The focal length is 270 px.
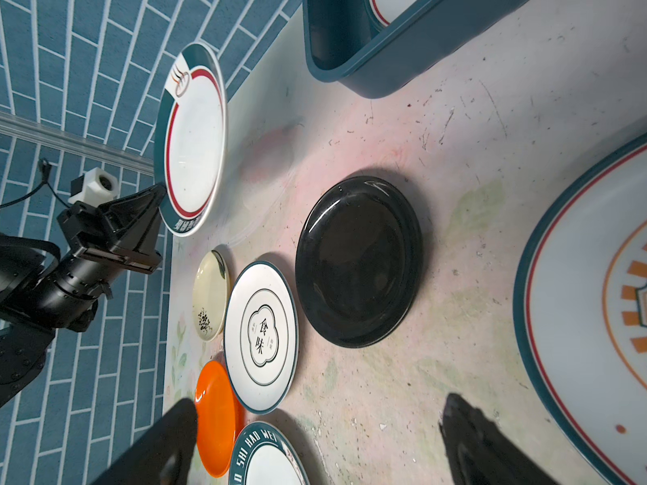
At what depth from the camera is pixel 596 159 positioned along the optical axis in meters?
0.17

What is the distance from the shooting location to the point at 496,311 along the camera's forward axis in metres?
0.19

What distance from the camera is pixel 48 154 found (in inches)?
25.41

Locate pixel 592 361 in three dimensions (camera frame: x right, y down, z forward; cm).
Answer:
(14.6, 6.1, 15.2)

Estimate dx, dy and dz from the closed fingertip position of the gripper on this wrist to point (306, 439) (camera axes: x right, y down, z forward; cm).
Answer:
(-1.5, 14.7, 19.7)

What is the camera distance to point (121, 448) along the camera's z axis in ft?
1.97

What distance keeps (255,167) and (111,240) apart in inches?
9.15

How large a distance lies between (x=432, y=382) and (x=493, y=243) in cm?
10.6

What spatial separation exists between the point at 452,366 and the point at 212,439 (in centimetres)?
40.6

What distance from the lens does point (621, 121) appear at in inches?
6.33

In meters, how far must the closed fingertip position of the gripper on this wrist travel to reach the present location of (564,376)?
0.15

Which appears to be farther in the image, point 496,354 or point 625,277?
point 496,354

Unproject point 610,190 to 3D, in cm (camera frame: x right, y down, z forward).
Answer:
(15.0, -2.6, 15.0)

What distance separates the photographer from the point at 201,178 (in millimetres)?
293

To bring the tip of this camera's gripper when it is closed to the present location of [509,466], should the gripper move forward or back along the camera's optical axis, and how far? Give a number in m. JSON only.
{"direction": "back", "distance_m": 0.029}

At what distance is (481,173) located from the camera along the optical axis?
20.6 cm

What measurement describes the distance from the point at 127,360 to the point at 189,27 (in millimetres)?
694

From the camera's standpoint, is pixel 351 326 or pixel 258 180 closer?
pixel 351 326

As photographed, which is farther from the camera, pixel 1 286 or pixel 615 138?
pixel 1 286

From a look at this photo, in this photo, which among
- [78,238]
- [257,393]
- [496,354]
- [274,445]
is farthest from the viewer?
[257,393]

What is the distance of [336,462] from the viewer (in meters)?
0.26

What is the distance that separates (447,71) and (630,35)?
0.10m

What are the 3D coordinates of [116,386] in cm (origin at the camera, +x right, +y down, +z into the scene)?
(-49.9, 32.3, 62.5)

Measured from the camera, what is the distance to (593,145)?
0.17 m

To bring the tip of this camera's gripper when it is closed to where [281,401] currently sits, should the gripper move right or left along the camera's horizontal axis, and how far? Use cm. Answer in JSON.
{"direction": "left", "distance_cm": 4.4}

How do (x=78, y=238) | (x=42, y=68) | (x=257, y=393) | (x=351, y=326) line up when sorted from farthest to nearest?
(x=42, y=68) > (x=257, y=393) > (x=78, y=238) > (x=351, y=326)

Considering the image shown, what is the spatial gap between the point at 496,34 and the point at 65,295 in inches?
18.57
